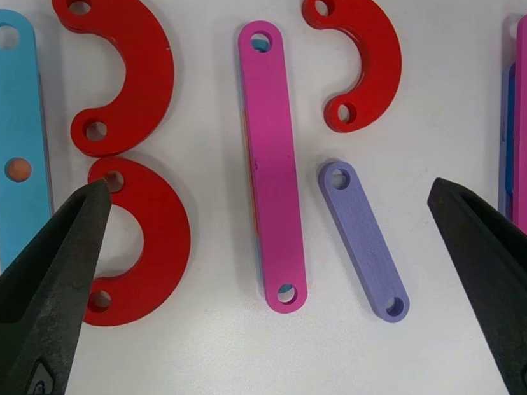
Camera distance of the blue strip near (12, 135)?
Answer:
15.7 centimetres.
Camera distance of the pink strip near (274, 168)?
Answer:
18.8 centimetres.
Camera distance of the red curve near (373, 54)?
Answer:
19.7 centimetres.
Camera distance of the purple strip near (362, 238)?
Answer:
20.1 centimetres.
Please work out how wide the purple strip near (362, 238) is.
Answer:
2.0 centimetres.
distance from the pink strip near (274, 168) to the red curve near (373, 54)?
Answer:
7.5 centimetres.
